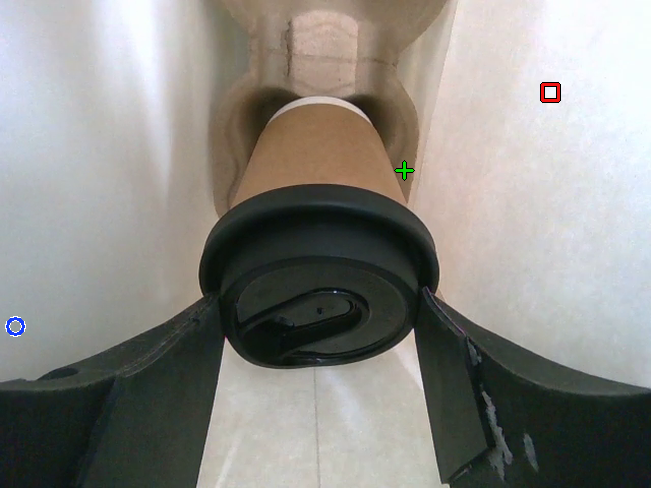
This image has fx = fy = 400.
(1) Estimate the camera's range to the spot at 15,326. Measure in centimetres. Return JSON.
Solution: {"result_cm": 28.4}
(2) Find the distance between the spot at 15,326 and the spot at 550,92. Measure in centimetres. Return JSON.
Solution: {"result_cm": 39.5}
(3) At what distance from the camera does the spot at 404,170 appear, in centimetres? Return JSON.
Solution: {"result_cm": 23.8}
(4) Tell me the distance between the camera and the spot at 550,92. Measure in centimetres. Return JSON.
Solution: {"result_cm": 24.4}
